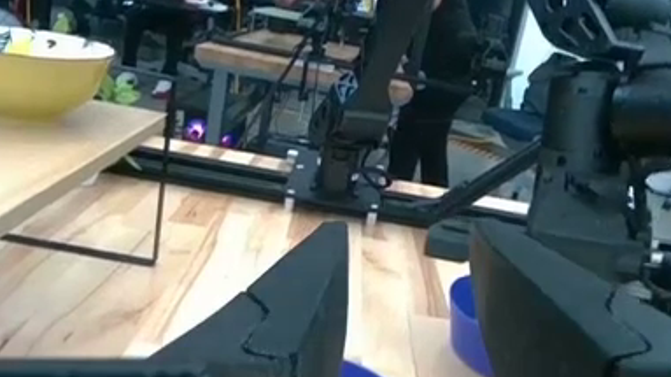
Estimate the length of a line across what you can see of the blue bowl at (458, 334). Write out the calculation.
Real span ≈ 8.3 cm
Opposite edges: (453, 282), (474, 371)
Apparent span = √((474 - 453)² + (371 - 282)²) = 91 px
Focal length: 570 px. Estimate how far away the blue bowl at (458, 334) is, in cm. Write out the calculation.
Depth = focal length · real span / apparent span = 570 · 8.3 / 91 = 52.0 cm
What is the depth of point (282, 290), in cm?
7.5
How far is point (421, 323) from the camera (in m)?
0.542
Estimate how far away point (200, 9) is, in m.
3.614
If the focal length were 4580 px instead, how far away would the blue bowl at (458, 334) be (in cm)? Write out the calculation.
Depth = focal length · real span / apparent span = 4580 · 8.3 / 91 = 417.7 cm
